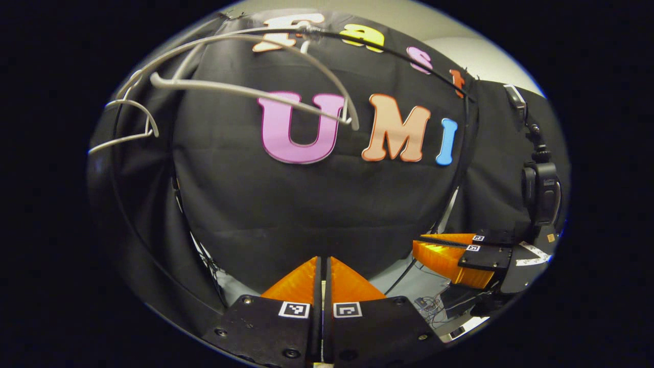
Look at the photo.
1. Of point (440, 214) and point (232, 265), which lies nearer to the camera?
point (232, 265)
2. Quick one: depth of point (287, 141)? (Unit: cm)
53.0
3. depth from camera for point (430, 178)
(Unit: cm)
70.0
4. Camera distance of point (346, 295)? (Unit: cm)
8.4
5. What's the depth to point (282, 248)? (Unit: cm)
57.9
